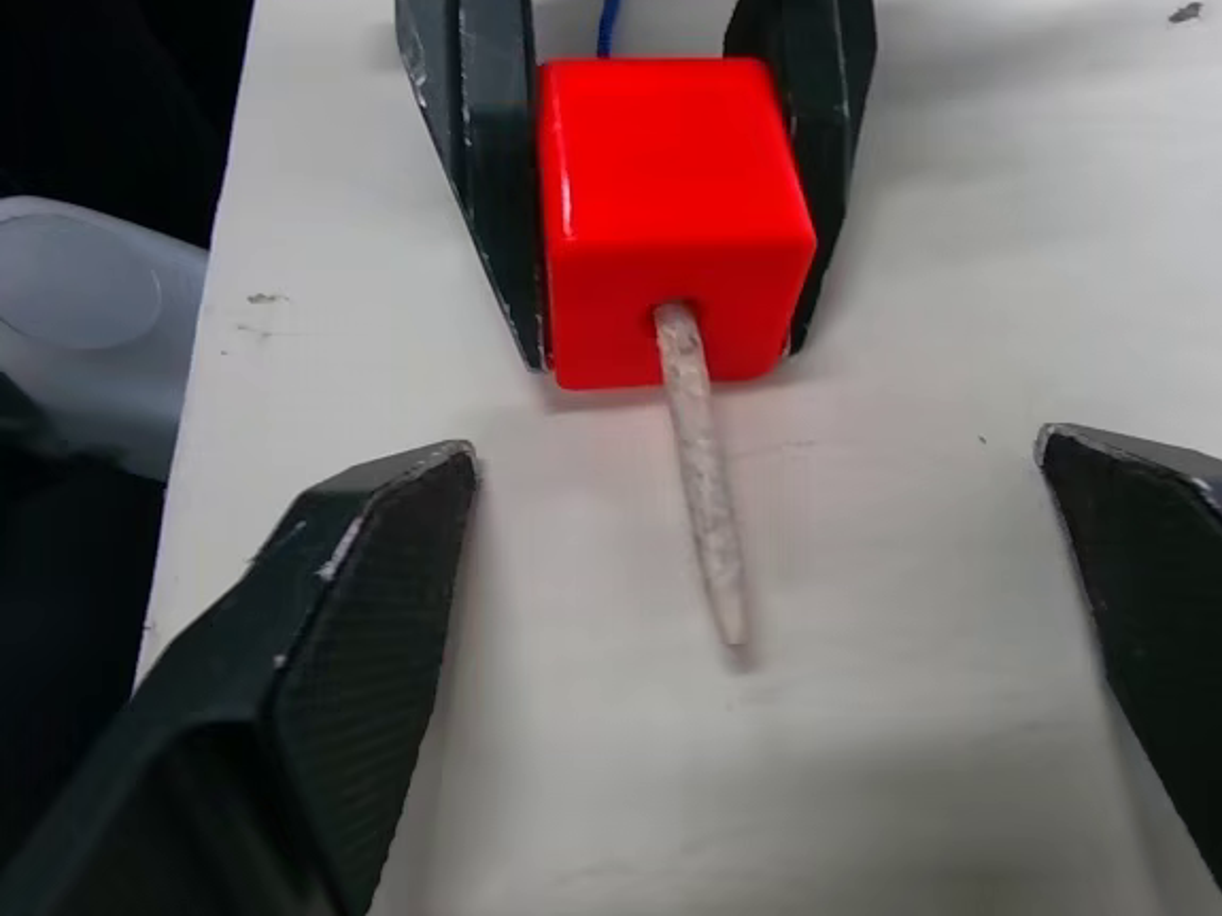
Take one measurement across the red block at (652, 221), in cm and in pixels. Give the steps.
Actual size ≈ 3.0 cm
Opposite edges: (542, 227), (809, 213)
Apparent size = √((809 − 542)² + (227 − 213)²) = 267 px
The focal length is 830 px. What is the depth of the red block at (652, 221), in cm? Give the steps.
Depth = focal length × actual size ÷ apparent size = 830 × 3.0 ÷ 267 = 9.3 cm
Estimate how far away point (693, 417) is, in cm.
9.3
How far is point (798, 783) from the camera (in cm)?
8.7
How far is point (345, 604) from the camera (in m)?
0.065
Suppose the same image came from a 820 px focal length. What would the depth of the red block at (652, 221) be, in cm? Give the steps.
Depth = focal length × actual size ÷ apparent size = 820 × 3.0 ÷ 267 = 9.2 cm
